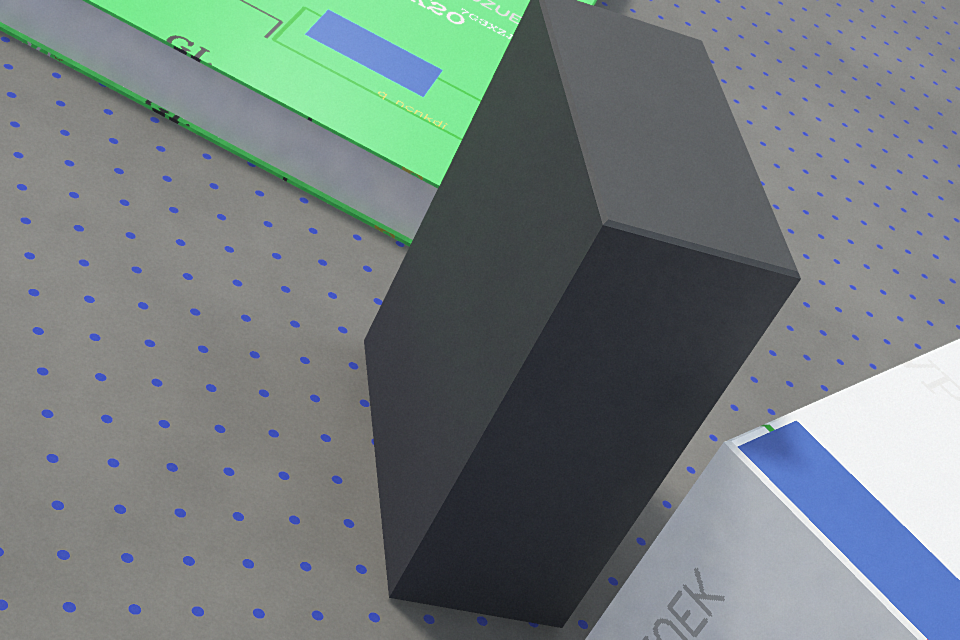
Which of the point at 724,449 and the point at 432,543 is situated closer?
the point at 724,449

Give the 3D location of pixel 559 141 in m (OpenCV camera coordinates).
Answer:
(0.014, -0.032, 0.290)

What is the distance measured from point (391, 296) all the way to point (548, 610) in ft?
0.27

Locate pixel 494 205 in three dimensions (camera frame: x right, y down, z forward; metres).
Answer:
(0.003, -0.022, 0.314)

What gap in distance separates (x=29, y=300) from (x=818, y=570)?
0.17 meters

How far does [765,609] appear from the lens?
0.942ft

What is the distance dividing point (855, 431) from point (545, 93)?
86 mm

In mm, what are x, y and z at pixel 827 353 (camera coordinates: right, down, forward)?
(98, 9, 457)

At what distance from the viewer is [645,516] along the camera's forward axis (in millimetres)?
371

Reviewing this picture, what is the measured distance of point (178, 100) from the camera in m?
0.41

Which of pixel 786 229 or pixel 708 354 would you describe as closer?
pixel 708 354

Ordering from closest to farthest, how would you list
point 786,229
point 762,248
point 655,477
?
point 762,248 → point 655,477 → point 786,229

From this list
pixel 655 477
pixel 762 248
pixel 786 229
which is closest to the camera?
pixel 762 248

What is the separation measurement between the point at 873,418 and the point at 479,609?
86 mm

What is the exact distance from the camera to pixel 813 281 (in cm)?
48.4

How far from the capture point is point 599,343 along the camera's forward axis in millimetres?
281

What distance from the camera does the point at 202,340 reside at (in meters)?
0.35

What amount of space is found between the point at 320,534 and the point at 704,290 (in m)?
0.10

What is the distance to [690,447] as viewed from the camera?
39.8 cm

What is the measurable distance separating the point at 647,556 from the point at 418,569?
0.04 meters

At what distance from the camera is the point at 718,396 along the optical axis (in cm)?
29.3

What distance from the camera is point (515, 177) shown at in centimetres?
30.7
